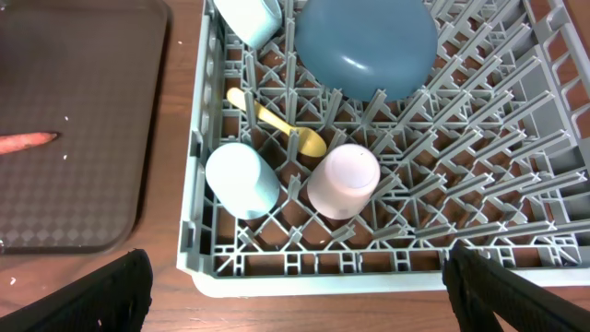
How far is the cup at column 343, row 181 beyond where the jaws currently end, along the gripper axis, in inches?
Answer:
Approx. 7.4in.
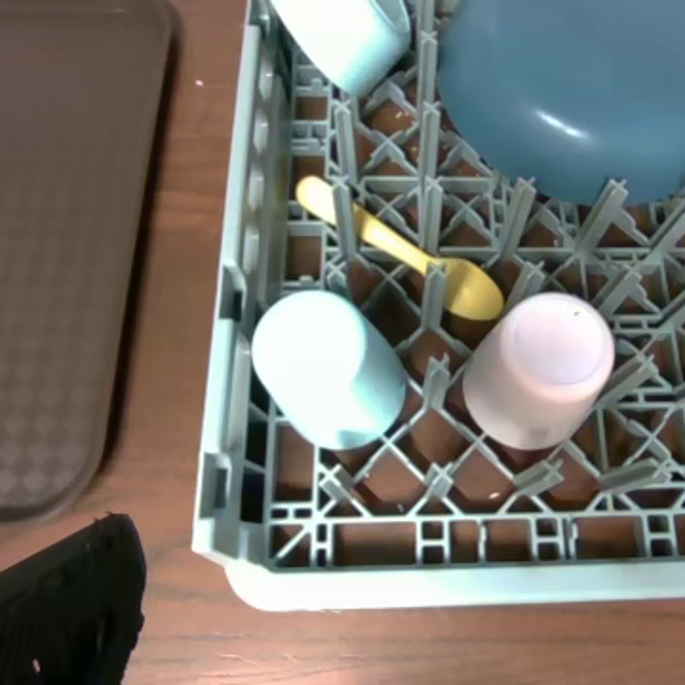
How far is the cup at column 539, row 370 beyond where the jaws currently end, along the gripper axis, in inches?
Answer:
Approx. 7.4in.
